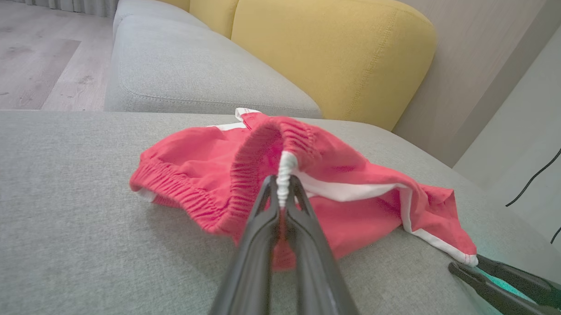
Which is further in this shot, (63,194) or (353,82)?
(353,82)

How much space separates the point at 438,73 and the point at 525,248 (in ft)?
2.076

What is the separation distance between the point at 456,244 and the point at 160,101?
0.529 metres

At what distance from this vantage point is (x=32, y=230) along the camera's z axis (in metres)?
0.129

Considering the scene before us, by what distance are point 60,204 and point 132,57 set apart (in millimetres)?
553

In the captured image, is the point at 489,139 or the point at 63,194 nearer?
the point at 63,194

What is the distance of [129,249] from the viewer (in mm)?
140

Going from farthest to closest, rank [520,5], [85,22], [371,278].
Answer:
[85,22]
[520,5]
[371,278]

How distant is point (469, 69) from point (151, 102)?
0.895 meters

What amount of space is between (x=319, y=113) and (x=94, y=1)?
10.523 feet

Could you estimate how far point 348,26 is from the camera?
692 mm

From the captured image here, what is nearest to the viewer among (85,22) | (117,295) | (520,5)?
(117,295)

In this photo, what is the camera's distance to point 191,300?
5.11 inches

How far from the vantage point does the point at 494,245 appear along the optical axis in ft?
0.945

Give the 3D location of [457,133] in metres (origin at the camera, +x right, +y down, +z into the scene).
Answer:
(0.593, -0.080, 0.740)

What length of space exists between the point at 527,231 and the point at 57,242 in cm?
61.3

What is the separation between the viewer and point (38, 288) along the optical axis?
0.354ft

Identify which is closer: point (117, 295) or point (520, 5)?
point (117, 295)

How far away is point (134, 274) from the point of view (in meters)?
0.129

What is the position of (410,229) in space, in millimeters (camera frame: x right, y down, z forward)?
(138, 77, 233)

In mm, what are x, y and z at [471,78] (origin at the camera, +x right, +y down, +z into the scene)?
(593, -247, 681)

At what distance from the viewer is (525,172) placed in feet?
2.521

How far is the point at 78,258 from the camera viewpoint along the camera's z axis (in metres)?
0.125
